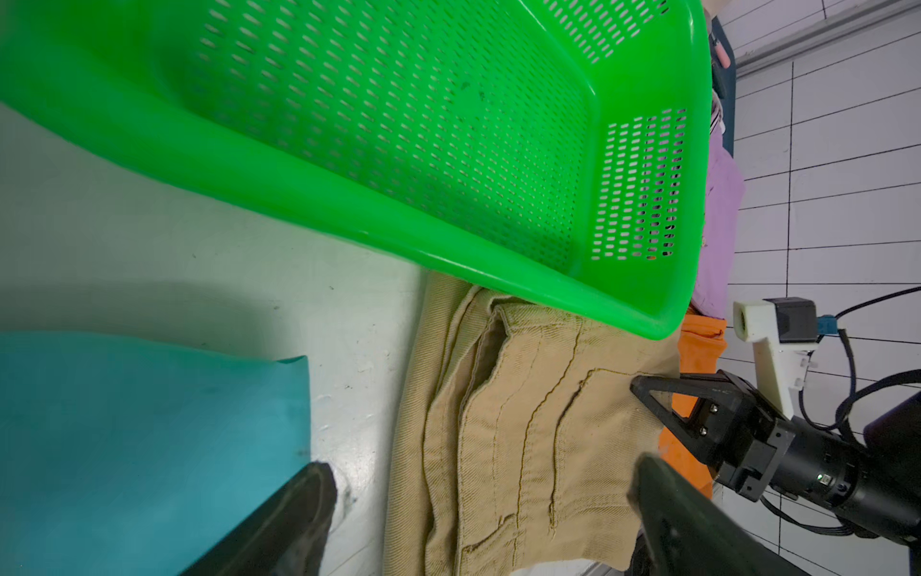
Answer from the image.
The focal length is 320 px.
To center on the green basket at (484, 137), the arm must translate right.
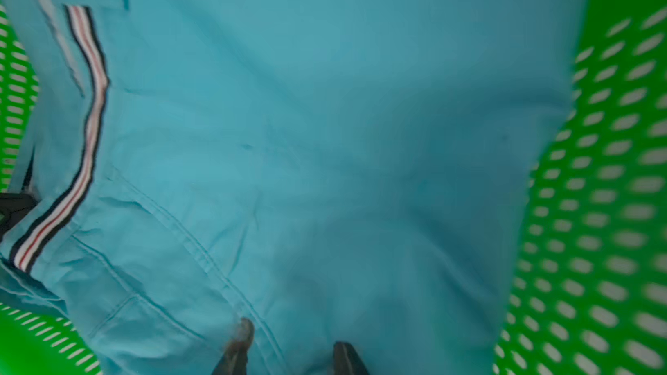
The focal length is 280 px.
To center on the green basket at (596, 307), the arm must translate right.
